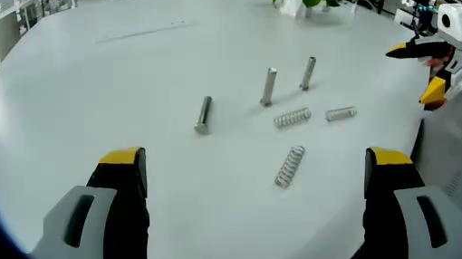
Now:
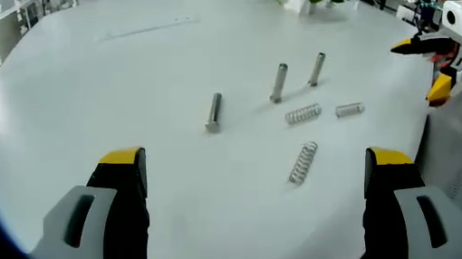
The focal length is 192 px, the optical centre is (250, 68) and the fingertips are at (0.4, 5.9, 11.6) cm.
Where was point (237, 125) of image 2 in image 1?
[228, 128]
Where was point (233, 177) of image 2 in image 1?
[220, 179]
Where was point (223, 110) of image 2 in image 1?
[213, 113]
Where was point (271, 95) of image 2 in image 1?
[261, 99]
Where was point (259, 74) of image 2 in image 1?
[251, 78]
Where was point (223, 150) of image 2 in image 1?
[213, 152]
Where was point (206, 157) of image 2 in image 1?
[195, 158]
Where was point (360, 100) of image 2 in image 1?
[352, 103]
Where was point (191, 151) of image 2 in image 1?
[181, 152]
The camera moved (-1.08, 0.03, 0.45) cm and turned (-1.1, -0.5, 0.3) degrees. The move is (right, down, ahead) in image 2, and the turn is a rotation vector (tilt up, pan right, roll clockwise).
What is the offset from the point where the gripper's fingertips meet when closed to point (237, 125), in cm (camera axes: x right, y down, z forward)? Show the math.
In image 1: (228, 128)
Lens distortion: small
With the camera's turn undone = (228, 128) rotated by (1.1, 0.5, -0.3) degrees = (230, 124)
Shift in x = 230 - 237 = -7 px, too small to triangulate
Depth ≈ 22.6 cm
Right of the camera ≈ -1.6 cm
Down from the camera ≈ 6.9 cm
From the fingertips = (right, down, depth) - fingertips = (-1.6, 6.9, 22.6) - (0.4, 5.9, 11.6) = (-2.0, 1.0, 11.0) cm
Would the fingertips close on that exact spot? no
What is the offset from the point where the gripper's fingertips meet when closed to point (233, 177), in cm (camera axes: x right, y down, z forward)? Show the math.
In image 1: (220, 179)
Lens distortion: too large to triangulate
Depth ≈ 16.6 cm
Right of the camera ≈ -1.7 cm
Down from the camera ≈ 10.7 cm
From the fingertips = (right, down, depth) - fingertips = (-1.7, 10.7, 16.6) - (0.4, 5.9, 11.6) = (-2.1, 4.8, 5.0) cm
Would the fingertips close on that exact spot? no
